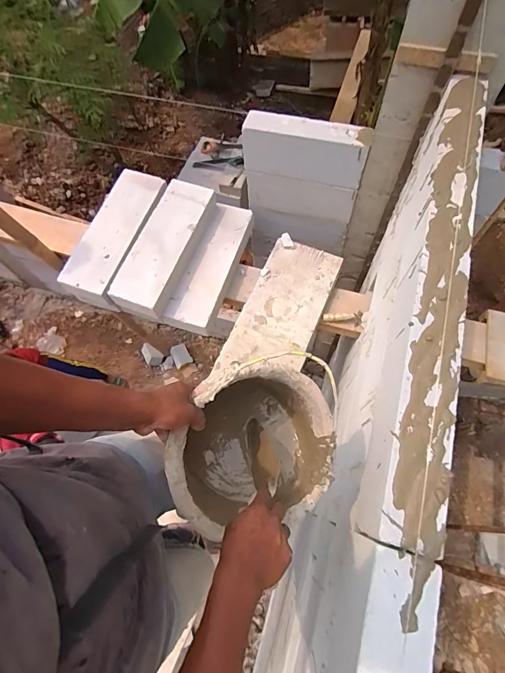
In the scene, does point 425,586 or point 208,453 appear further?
point 208,453

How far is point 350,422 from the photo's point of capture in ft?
4.18

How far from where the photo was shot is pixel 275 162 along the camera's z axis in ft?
5.23

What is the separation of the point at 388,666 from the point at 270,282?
1333mm

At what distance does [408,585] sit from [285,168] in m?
1.52

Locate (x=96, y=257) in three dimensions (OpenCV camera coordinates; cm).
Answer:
(-66.2, -33.6, 156.4)

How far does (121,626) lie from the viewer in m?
0.35

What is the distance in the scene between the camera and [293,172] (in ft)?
5.26

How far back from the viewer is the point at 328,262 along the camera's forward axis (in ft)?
5.40

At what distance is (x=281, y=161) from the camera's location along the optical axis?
1.58 metres

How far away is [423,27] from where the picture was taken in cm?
101.7

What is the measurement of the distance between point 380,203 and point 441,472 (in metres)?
1.26

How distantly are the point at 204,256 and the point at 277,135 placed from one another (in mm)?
576

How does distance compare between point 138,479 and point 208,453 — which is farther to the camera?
point 208,453

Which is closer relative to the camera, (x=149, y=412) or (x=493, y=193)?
(x=149, y=412)

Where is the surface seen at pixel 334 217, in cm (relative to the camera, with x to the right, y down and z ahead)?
(39.2, -57.0, 176.1)

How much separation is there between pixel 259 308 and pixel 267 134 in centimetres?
70.1

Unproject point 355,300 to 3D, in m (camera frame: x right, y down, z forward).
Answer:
(0.460, -0.160, 1.646)

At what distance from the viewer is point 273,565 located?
0.45m

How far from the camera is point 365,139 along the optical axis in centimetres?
137.0

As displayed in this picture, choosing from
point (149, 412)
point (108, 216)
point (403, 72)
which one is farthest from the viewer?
point (108, 216)

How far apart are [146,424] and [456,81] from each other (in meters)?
1.25

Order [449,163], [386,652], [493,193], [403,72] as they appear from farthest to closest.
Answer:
[493,193]
[403,72]
[449,163]
[386,652]
